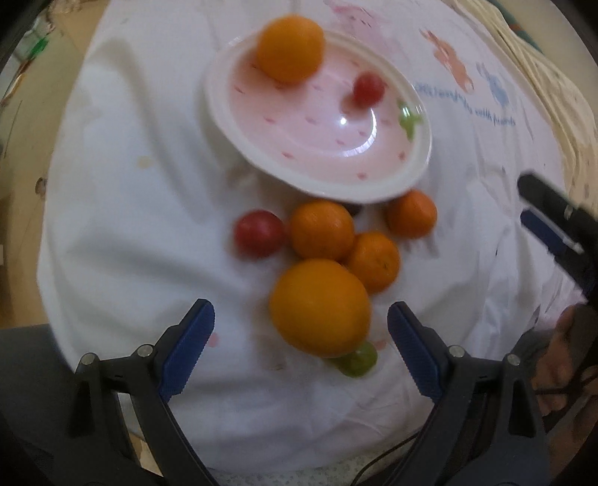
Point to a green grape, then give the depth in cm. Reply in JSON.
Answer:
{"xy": [356, 359], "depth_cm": 13.7}

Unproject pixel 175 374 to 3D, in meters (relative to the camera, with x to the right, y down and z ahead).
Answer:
(-0.046, 0.049, 0.065)

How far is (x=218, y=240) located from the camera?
0.14 metres

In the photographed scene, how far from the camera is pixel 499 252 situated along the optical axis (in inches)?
8.27

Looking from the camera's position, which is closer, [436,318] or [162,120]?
[162,120]

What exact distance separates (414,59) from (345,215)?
268mm

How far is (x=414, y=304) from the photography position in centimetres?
16.8

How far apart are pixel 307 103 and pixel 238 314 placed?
17.6 centimetres

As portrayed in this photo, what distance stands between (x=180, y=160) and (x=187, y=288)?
83 mm

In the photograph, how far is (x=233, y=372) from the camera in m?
0.12

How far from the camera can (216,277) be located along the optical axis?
135 millimetres

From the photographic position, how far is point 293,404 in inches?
5.36

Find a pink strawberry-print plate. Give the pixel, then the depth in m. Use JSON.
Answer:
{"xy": [392, 186], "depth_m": 0.157}

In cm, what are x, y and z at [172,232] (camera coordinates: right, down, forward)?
(-8.0, -0.5, 12.8)

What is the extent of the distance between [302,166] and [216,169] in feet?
0.20

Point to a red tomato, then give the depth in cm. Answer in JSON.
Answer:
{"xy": [368, 89], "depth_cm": 16.8}

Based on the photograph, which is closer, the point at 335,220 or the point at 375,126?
the point at 335,220

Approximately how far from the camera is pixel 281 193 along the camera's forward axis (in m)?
0.16

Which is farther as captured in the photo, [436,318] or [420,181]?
[420,181]

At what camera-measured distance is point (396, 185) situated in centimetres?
15.8
